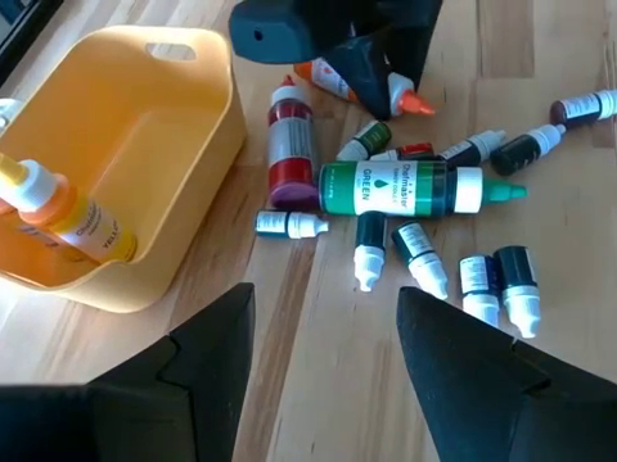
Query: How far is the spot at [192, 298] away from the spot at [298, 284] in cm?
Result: 7.6
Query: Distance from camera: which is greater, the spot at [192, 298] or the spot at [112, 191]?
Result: spot at [112, 191]
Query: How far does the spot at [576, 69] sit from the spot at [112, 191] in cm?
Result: 37.9
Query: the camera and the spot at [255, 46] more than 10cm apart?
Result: yes
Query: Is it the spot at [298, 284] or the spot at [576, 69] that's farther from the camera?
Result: spot at [576, 69]
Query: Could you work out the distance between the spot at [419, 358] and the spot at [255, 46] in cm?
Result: 20.5
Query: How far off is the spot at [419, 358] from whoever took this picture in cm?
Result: 9.4
